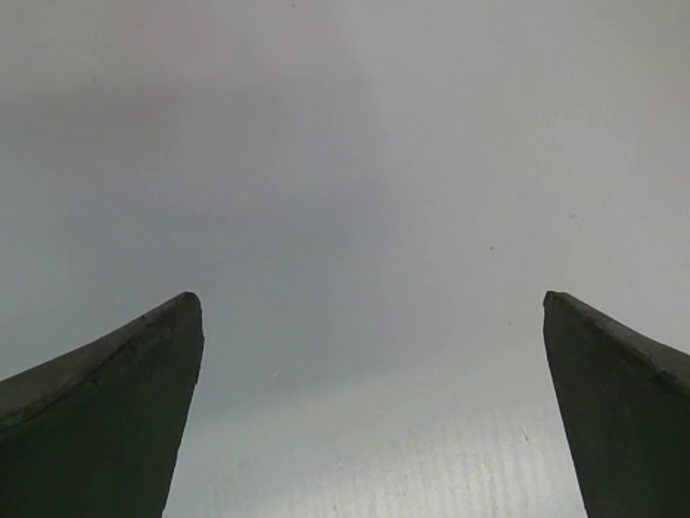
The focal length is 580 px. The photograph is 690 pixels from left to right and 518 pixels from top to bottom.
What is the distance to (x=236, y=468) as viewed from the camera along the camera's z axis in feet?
0.695

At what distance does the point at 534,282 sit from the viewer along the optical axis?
253 mm

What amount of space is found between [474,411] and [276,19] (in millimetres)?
184

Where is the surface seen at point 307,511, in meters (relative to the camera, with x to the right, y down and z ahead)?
(-0.014, 0.093, 0.216)

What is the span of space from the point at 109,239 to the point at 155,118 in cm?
5.0

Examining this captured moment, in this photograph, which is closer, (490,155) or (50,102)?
(50,102)

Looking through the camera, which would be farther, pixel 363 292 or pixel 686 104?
pixel 686 104

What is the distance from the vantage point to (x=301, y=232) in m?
0.231

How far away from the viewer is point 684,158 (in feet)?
0.939

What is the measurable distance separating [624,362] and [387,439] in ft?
0.462

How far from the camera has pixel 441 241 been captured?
0.803ft

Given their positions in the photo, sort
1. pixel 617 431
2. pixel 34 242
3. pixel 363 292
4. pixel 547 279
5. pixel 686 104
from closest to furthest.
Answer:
pixel 617 431, pixel 34 242, pixel 363 292, pixel 547 279, pixel 686 104

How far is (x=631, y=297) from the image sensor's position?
0.265 meters

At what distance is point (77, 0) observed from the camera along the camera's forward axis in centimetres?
22.2

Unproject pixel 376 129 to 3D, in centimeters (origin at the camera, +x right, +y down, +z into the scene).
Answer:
(1.4, -5.6, 24.5)

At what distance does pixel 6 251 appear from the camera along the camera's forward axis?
20.4 cm

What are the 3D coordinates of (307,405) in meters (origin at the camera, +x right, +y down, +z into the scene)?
(-0.014, 0.055, 0.221)

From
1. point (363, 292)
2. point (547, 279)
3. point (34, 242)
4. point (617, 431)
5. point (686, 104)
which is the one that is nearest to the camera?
point (617, 431)

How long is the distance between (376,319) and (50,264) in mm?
121

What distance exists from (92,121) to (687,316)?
28.0 cm

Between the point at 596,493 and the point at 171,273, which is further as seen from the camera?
the point at 171,273

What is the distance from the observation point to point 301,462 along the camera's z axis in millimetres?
218

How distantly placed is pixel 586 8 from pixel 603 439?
0.252 meters
